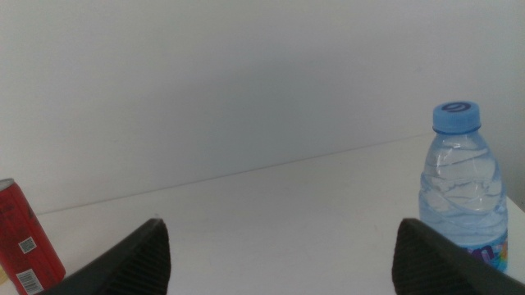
1. what sideways move puts the gripper in line with the red can at x=31, y=265 (cm)? Number only. Count right as positive.
-28.3
2. How far above or below the gripper's pointing line is the red can at x=31, y=265 in the wrist camera image (cm)? Number only. Use signs: + is down.
21.4
3. If we only count the gripper's forward direction, how far is the red can at x=31, y=265 from the fingertips (cm)? Number only.
26.7
